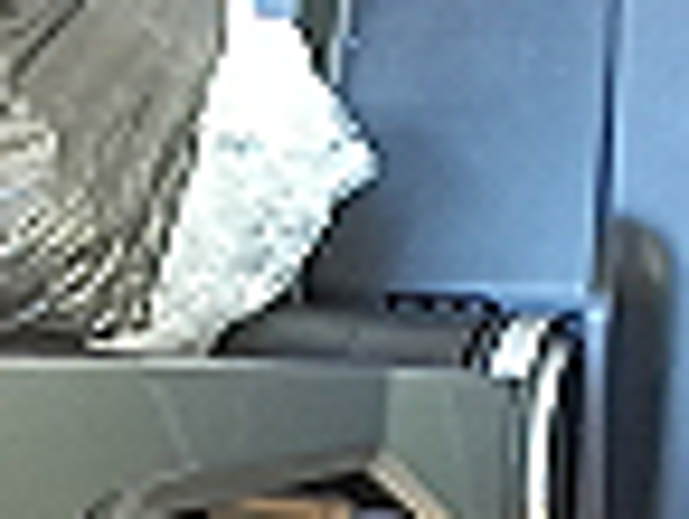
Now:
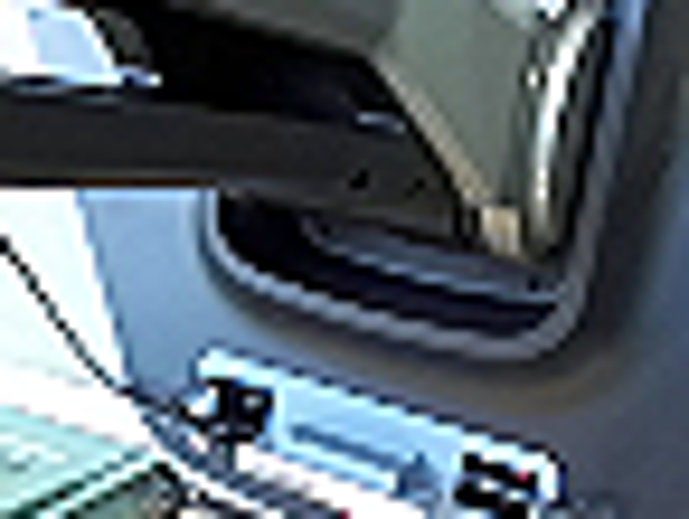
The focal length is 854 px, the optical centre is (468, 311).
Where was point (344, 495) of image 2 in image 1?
out of view
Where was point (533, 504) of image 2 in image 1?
out of view
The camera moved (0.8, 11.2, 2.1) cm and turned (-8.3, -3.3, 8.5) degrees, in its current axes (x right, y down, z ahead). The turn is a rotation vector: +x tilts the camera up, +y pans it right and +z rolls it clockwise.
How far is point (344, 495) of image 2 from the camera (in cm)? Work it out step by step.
Match in image 1: out of view, so can't triangulate
Depth by eye ≈ 45.8 cm
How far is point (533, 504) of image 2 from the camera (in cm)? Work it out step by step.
Match in image 1: out of view, so can't triangulate
Depth by eye ≈ 43.6 cm
